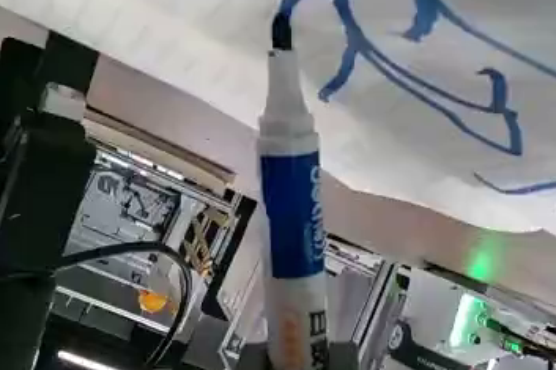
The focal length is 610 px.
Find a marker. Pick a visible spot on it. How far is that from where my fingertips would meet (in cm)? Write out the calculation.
Where the fingertips would meet: at (304, 367), depth ≈ 15.6 cm
Marker: at (289, 139), depth ≈ 12.2 cm
Ahead = object depth - fingertip depth = 12.2 - 15.6 = -3.4 cm
Right of the fingertips ≈ -0.1 cm
Down from the fingertips ≈ -5.8 cm
Total distance = sqrt(ahead^2 + right^2 + down^2) = sqrt((-3.4)^2 + (-0.1)^2 + (-5.8)^2) = 6.7 cm
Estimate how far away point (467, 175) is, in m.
0.19
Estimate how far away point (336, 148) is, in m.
0.24
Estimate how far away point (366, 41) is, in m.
0.12
